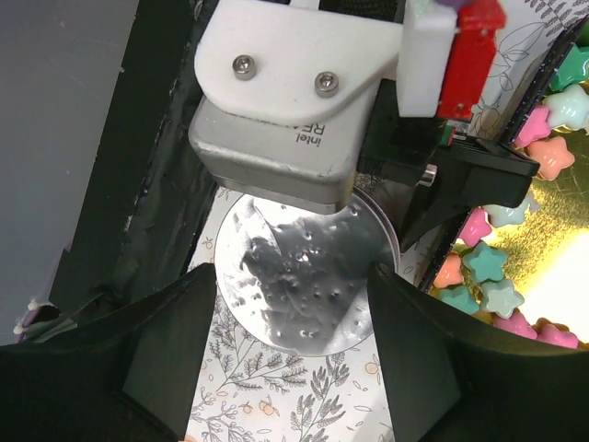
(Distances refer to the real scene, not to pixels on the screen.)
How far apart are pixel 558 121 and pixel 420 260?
0.11m

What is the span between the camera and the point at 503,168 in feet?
0.41

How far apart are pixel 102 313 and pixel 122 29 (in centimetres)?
25.5

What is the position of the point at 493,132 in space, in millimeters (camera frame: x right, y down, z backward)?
(122, -57, -220)

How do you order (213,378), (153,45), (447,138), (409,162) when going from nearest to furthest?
(409,162)
(447,138)
(153,45)
(213,378)

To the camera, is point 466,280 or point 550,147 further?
point 466,280

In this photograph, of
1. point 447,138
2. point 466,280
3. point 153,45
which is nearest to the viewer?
point 447,138

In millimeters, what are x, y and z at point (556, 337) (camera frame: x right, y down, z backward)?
(154, 66, -210)

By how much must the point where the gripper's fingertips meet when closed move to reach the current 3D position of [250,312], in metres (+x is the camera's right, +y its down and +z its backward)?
(-0.019, 0.022, -0.022)

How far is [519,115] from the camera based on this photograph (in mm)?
176

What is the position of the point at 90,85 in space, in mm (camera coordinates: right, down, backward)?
(-179, -123, -314)

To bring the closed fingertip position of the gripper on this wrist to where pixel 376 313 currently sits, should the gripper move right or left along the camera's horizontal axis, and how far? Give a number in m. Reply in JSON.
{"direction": "right", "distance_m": 0.032}

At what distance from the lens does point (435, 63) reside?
63mm

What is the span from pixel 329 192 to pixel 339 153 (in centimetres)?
1.1

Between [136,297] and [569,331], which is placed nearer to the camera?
[569,331]

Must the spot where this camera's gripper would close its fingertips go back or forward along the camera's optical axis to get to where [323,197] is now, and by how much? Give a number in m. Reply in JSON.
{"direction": "back", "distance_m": 0.058}

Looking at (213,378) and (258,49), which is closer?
(258,49)

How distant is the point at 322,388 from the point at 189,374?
7.64 inches

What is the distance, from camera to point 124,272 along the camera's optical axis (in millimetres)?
334

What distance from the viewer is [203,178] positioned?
293 millimetres

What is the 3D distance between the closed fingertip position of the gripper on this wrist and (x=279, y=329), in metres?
0.04

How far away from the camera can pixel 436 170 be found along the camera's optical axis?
0.17 m

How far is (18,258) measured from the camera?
376 millimetres

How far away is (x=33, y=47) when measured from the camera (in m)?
0.33

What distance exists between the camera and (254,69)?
0.270ft

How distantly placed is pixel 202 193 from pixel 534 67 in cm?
24.0

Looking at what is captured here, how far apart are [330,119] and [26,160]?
1.269 ft
